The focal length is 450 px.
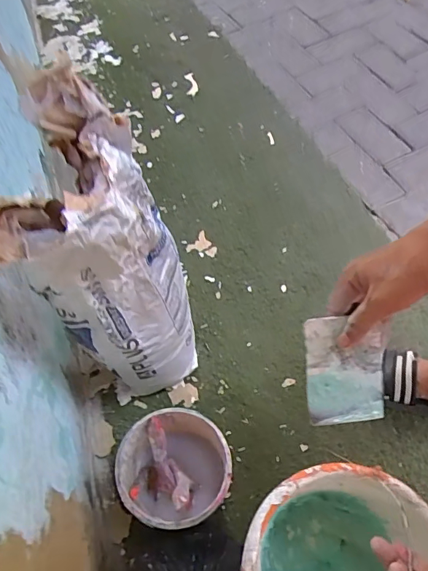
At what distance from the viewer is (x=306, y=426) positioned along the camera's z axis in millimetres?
821

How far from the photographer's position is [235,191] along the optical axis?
1184 millimetres

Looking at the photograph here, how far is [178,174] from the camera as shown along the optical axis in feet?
4.09

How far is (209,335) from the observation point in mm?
941

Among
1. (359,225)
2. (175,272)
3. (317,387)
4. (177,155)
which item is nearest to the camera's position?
(317,387)

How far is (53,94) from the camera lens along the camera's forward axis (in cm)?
51.1

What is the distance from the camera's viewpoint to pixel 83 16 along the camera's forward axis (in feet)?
6.38

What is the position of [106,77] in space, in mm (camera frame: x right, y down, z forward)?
(-378, -728, 1621)

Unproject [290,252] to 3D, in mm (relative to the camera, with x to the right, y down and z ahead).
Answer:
(174, -73, 1045)

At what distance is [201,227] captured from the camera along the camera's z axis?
1120 millimetres

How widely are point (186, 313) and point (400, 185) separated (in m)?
0.70

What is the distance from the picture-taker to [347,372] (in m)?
0.45

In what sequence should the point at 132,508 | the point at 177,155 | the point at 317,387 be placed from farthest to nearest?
1. the point at 177,155
2. the point at 132,508
3. the point at 317,387

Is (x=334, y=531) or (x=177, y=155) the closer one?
(x=334, y=531)

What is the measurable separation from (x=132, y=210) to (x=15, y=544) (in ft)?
1.28

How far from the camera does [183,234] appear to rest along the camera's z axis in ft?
3.65

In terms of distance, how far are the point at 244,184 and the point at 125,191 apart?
25.81 inches

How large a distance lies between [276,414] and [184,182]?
66.9cm

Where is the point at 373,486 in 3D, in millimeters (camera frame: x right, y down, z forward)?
(198, 250, 552)

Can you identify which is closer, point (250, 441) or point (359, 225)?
point (250, 441)

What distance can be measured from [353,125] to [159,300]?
0.91 metres

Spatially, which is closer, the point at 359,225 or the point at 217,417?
the point at 217,417

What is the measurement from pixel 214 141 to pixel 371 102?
0.47 m
